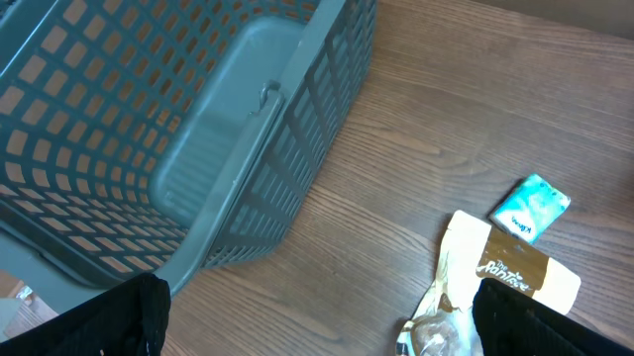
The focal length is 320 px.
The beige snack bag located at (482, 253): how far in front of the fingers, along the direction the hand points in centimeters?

Approx. 21.5 cm

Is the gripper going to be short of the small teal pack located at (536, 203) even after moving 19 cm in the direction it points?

Yes

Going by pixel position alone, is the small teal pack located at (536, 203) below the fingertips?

No

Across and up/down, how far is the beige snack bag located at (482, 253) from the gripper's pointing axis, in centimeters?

18.5 cm to the right; 16.1 cm down

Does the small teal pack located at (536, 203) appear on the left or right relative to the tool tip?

Right

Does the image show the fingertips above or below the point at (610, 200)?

Below

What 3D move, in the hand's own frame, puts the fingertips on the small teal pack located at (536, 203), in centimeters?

25.8 cm to the right; 12.0 cm down; 25.6 cm forward

